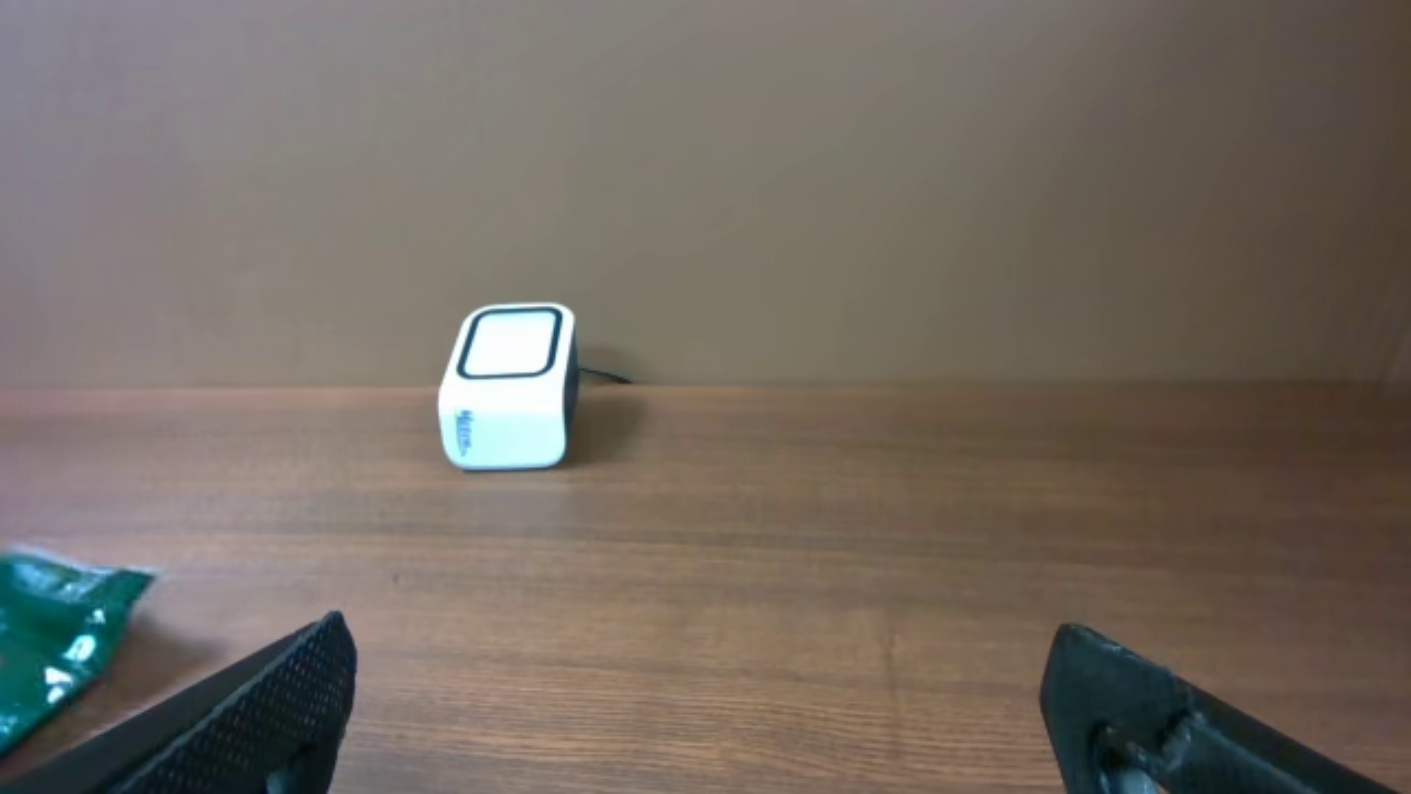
Q: Trimming the image upward from its lower edge, which of the scanner or the packet seen at [54, 640] is the first to be trimmed off?
Options: the packet | the scanner
A: the packet
Q: Going from the bottom of the image toward the top, which do you get to later: the scanner or the packet seen at [54, 640]?
Options: the packet | the scanner
A: the scanner
Q: Does hugging the right side of the frame give less or more clearance from the packet seen at [54, 640] than hugging the left side?
Options: less | more
A: more
Q: With x counting up from the image's left edge, would assigning the scanner's x to the packet seen at [54, 640] by mistake give an x that is too small or too large?
Options: too large | too small
A: too large
